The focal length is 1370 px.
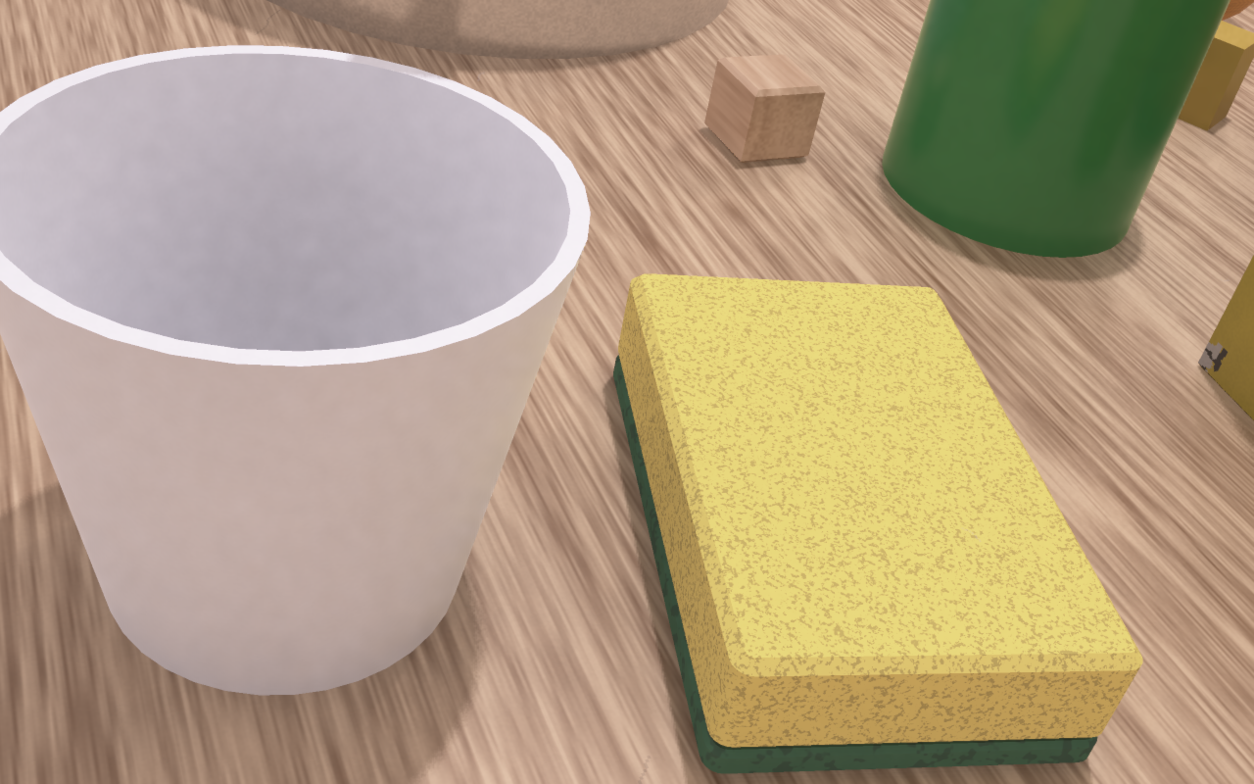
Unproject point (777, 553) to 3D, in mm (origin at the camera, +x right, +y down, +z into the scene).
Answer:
(25, 27, 227)

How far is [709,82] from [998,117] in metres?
0.106

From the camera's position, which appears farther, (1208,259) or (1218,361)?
(1208,259)

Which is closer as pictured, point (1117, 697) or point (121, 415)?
point (121, 415)

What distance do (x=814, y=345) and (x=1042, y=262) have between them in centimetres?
12.7

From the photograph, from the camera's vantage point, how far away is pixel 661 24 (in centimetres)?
44.2

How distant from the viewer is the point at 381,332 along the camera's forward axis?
252mm

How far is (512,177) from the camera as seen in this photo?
0.225 meters

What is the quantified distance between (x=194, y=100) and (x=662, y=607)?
0.120 metres

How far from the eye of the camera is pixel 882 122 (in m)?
0.428

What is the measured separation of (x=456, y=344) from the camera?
174 millimetres

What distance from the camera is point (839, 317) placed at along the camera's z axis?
286 millimetres

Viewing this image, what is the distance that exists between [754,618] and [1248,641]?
11.6 centimetres

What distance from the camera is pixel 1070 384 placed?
329mm

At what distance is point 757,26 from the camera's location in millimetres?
473

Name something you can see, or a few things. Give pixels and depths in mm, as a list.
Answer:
- sponge (855, 535): 233 mm
- block (763, 107): 381 mm

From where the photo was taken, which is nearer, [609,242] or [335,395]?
[335,395]

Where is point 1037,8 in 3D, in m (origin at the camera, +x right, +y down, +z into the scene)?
(0.102, -0.095, 0.339)
